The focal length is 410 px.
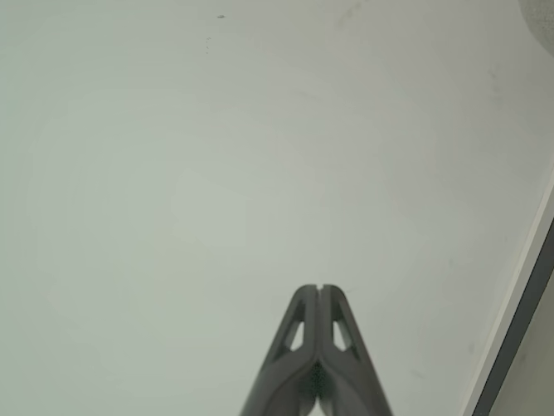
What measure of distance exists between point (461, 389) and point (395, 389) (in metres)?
0.137

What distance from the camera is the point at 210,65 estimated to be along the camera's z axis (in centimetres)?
53.9

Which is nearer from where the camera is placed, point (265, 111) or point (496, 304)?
point (265, 111)

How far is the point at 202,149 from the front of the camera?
0.582 metres

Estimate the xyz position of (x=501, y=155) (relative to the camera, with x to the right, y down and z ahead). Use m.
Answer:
(0.326, -0.077, 0.561)

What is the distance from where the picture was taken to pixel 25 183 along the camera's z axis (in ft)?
1.982

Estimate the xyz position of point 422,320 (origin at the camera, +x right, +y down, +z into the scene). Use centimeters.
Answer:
(25.5, 20.0, 67.8)

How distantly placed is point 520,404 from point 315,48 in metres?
0.701

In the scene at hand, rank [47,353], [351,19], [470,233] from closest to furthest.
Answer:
[351,19], [470,233], [47,353]

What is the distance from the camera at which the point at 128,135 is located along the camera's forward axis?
1.899ft

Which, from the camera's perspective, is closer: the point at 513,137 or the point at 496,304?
the point at 513,137

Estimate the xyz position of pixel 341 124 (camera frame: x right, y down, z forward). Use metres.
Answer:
(0.088, -0.114, 0.558)

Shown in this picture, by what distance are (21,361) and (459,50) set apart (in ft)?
2.818

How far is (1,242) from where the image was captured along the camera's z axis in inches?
25.12

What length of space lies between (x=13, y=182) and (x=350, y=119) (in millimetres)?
477

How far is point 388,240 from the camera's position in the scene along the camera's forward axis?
621mm

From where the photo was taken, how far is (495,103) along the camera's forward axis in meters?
0.535

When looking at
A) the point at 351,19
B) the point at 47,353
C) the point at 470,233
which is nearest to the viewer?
the point at 351,19

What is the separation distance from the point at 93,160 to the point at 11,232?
0.580 feet

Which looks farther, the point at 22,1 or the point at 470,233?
the point at 470,233

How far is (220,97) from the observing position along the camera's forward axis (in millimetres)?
555

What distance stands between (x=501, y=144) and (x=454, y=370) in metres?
0.436

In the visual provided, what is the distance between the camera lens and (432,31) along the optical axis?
0.508 meters
